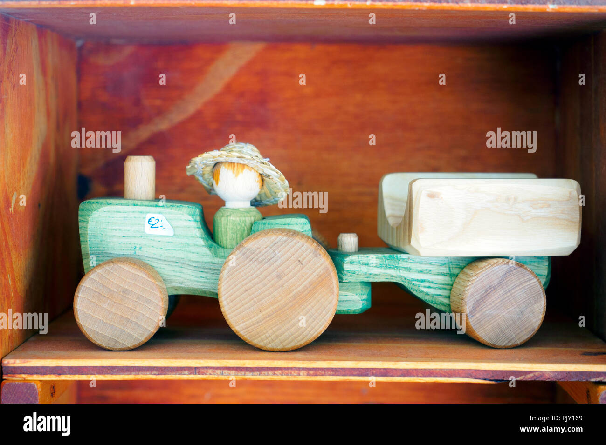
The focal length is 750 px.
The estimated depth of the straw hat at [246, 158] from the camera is 37.1 cm.
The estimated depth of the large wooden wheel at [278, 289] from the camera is 35.5 cm.
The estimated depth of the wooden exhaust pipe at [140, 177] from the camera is 38.2 cm.
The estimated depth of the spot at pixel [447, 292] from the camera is 38.1 cm.
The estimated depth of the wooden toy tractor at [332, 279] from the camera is 35.7 cm.
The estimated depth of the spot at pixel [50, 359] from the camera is 35.2 cm.
